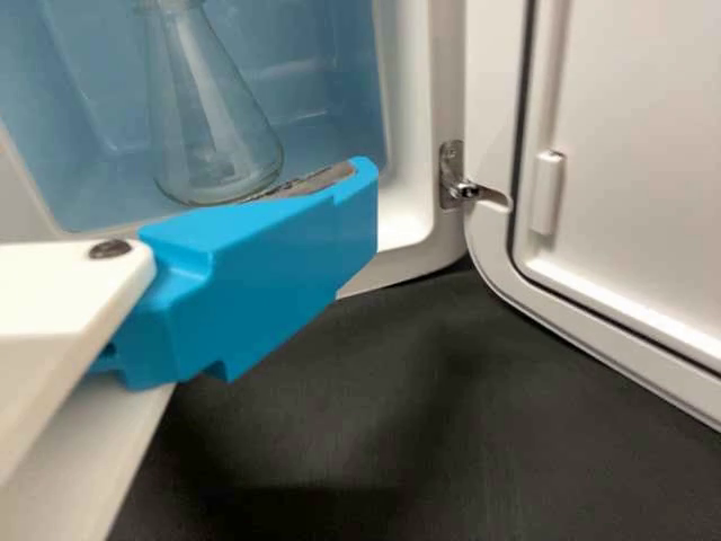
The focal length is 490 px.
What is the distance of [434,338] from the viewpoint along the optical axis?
23.9cm

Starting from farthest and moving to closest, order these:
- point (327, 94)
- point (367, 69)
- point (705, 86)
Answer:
point (327, 94), point (367, 69), point (705, 86)

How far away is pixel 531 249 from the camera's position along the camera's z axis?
0.21 meters

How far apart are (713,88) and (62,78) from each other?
0.37 metres

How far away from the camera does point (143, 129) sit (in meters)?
0.39

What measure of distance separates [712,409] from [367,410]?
0.13 metres

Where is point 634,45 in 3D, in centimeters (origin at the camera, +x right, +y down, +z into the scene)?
(8.5, -6.9, 15.1)

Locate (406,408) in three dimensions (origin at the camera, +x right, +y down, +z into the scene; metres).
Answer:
(0.022, 0.059, 0.211)

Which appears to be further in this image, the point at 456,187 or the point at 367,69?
the point at 367,69

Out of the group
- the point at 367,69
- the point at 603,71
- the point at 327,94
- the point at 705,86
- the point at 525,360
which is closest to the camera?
the point at 705,86

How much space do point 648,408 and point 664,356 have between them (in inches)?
1.00

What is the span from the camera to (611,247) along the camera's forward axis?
18.7 centimetres

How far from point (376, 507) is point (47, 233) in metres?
0.23

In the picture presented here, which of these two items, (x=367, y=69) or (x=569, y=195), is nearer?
(x=569, y=195)

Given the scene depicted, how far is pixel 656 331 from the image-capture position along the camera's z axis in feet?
0.59

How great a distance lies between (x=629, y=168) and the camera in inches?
6.65

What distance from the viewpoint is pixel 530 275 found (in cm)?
21.9

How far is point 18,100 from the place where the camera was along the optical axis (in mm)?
280

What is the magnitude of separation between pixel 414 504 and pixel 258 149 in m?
0.25

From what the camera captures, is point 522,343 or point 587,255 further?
point 522,343

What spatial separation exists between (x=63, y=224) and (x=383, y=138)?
0.20 m

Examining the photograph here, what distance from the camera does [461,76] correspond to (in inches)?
8.04

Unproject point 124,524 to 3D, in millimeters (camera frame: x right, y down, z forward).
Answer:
(-88, 96, 188)
